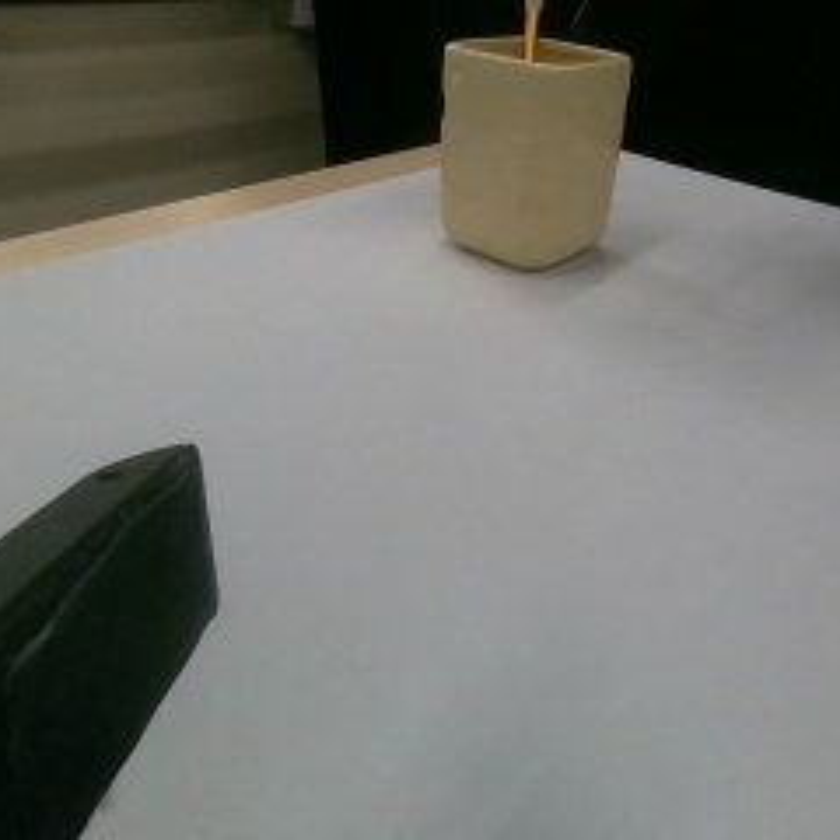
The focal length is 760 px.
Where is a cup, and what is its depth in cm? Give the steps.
Position in the image: (533, 152)
Edge pixels: (441, 149), (612, 157)
Size in the image = sqrt((612 - 441)**2 + (157 - 149)**2) = 171 px
Real size ~ 9.5 cm
Distance = focal length * real size / size in the image = 760 * 9.5 / 171 = 42.2 cm
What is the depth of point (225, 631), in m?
0.21
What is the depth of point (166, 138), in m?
1.54
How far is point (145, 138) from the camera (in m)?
1.50
